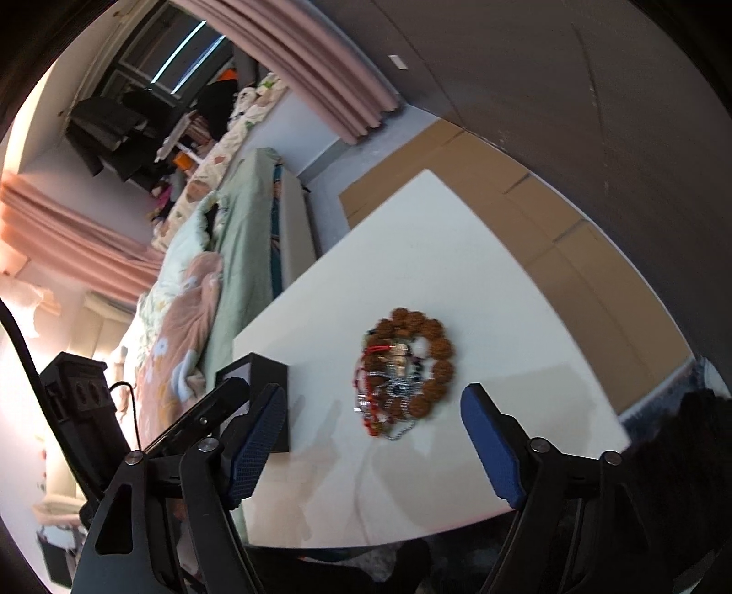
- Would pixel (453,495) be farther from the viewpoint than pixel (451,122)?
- no
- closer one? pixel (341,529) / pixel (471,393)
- pixel (471,393)
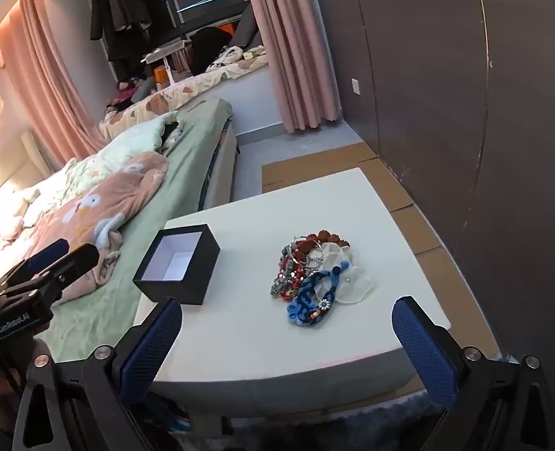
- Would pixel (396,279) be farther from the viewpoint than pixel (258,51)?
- no
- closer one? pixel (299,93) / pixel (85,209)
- pixel (85,209)
